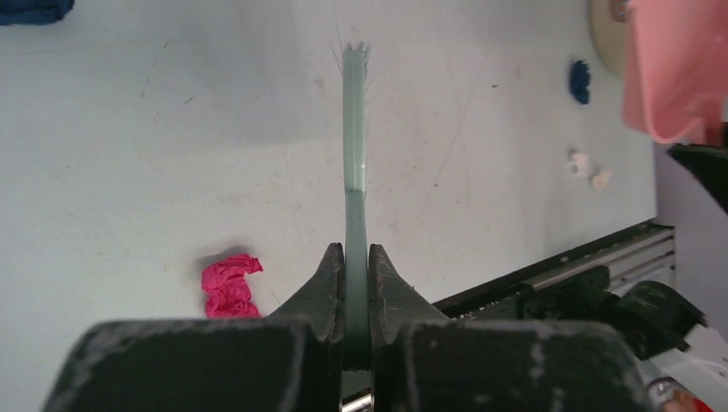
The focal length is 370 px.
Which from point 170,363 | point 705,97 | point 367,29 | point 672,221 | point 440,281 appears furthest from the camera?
point 672,221

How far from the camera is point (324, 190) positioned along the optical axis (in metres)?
0.38

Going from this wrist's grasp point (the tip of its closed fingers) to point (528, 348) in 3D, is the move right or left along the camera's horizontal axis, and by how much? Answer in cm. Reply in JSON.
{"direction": "right", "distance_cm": 1.6}

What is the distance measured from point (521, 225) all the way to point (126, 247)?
0.46m

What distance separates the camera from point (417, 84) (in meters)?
0.42

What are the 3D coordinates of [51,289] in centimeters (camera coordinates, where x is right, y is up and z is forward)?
(-24.5, -6.4, 28.4)

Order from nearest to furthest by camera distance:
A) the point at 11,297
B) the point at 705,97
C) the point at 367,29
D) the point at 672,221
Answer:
the point at 11,297
the point at 705,97
the point at 367,29
the point at 672,221

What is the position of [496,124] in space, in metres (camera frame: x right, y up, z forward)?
(0.170, 0.109, 0.479)

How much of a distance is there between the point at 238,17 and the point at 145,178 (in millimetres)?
165

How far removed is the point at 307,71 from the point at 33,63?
0.21 metres

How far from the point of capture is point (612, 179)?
0.60 m

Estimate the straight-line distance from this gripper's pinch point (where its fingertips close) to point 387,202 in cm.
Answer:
26.6

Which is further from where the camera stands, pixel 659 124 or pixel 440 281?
pixel 440 281

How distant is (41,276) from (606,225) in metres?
0.72

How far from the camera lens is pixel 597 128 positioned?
1.875ft

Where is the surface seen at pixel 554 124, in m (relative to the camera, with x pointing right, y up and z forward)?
(0.270, 0.120, 0.527)

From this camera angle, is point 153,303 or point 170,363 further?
point 153,303

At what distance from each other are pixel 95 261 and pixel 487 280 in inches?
16.87

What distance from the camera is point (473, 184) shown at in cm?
46.7

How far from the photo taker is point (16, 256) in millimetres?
274

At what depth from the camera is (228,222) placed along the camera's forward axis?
339 millimetres

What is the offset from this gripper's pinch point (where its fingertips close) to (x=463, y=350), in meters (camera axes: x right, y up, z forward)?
(0.010, 0.005, -0.117)

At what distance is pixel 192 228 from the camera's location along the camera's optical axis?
1.069 feet

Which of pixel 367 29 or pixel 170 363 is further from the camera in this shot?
pixel 367 29

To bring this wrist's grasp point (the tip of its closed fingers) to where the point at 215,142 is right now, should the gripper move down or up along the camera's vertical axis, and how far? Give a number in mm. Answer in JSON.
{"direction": "up", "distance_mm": 76}

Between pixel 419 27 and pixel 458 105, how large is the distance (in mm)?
101

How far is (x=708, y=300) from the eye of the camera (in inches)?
25.97
